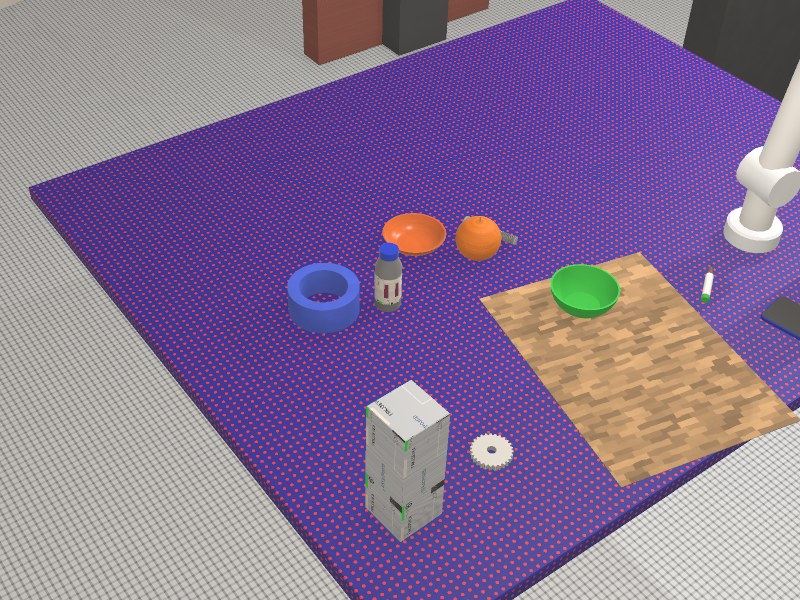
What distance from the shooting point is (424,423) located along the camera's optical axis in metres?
1.278

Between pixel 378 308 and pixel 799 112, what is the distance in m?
0.724

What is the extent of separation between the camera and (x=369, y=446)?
133.7cm

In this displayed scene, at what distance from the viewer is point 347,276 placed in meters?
1.699

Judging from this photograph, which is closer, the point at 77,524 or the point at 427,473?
the point at 427,473

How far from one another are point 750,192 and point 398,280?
2.025 ft

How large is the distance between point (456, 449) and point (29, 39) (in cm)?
299.1

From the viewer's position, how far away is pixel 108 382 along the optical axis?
2.646 m

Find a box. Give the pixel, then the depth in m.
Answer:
(405, 459), 1.279 m

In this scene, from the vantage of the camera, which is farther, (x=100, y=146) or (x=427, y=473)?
(x=100, y=146)

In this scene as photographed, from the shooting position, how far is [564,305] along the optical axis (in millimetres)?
1677

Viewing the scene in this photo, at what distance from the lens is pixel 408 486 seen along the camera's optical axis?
1320 mm

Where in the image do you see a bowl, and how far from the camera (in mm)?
[584,290], 1749 mm

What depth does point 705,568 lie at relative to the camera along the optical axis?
229.2 centimetres

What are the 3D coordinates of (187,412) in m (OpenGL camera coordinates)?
(-0.505, -0.268, -2.581)

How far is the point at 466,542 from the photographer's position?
54.72 inches

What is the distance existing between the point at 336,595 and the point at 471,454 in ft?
2.827

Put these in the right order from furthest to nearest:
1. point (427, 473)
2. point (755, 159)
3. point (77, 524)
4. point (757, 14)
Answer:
1. point (757, 14)
2. point (77, 524)
3. point (755, 159)
4. point (427, 473)

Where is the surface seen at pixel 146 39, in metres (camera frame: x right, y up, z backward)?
(-0.913, 0.938, -3.909)
